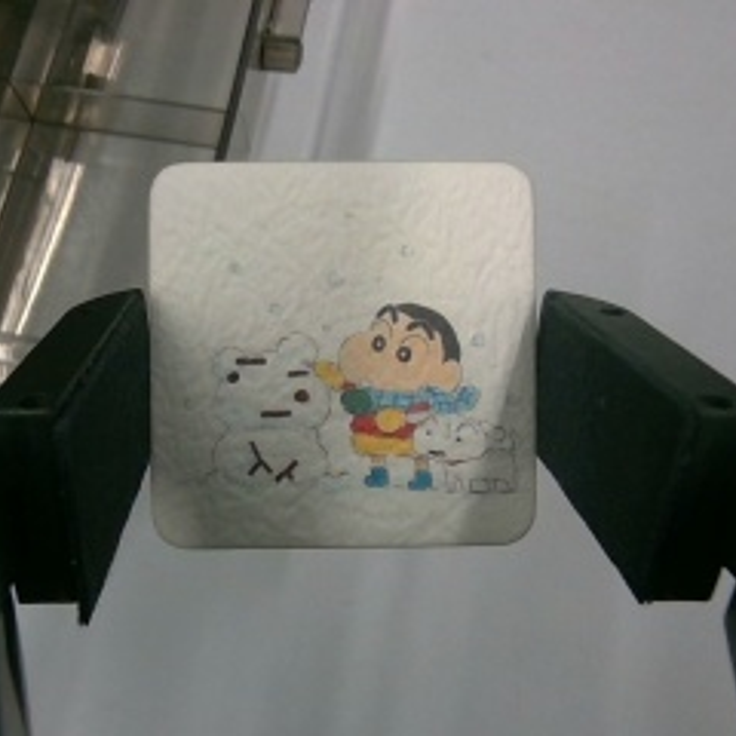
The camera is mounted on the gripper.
What would you say the width of the cartoon coaster @ column 338, row 271 is (centimeters)?
=> 5.4 cm
